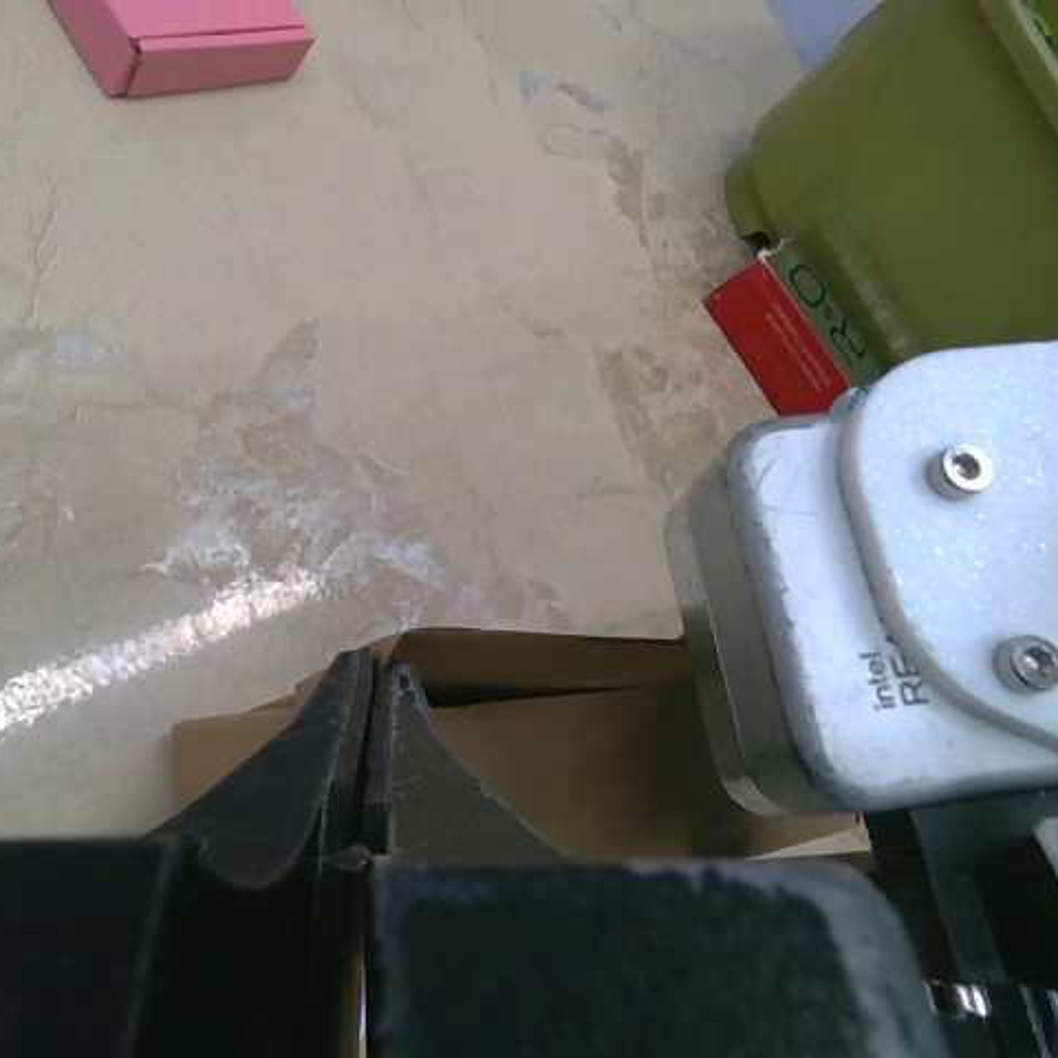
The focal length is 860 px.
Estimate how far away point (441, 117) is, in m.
0.411
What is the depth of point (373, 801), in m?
0.087
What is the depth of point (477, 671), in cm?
17.7
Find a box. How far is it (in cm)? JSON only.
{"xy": [142, 45], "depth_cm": 30.1}
